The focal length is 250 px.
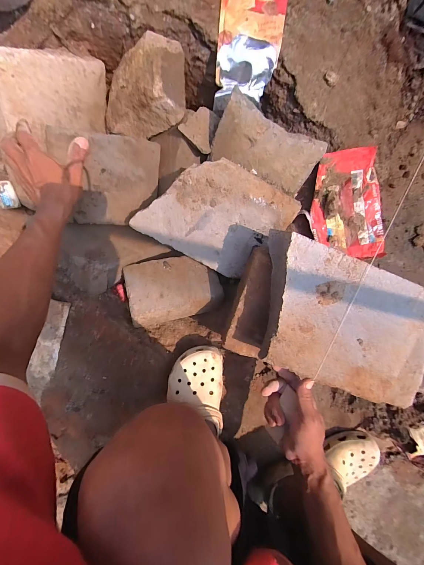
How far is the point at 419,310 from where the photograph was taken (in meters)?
0.385

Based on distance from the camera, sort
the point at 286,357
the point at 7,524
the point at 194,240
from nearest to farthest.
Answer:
the point at 7,524 → the point at 286,357 → the point at 194,240

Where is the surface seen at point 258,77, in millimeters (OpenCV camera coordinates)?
(89, -397, 492)

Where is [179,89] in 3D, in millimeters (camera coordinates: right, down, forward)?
(-59, -347, 458)

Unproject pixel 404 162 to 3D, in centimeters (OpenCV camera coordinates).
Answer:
(38.2, -23.7, 50.4)

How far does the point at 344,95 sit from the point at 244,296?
0.434 meters

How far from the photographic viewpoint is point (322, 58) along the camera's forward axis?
46.9cm

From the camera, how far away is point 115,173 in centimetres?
49.7

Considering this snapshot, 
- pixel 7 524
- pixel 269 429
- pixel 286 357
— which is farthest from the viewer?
pixel 269 429

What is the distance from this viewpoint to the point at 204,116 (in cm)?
48.7

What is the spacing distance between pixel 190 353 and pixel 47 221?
34.5 cm

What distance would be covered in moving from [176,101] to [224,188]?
6.92 inches

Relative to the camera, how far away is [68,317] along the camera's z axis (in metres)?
0.519

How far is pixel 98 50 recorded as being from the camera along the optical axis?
51.5 centimetres

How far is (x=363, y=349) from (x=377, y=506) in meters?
0.482

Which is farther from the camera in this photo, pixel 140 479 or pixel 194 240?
pixel 194 240

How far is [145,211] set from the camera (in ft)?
1.623

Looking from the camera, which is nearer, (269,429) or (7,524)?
(7,524)

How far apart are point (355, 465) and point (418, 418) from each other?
0.161 m

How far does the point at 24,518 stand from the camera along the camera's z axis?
0.129 metres

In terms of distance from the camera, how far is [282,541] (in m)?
0.343

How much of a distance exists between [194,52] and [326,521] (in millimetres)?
801

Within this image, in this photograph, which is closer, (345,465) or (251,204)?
(251,204)
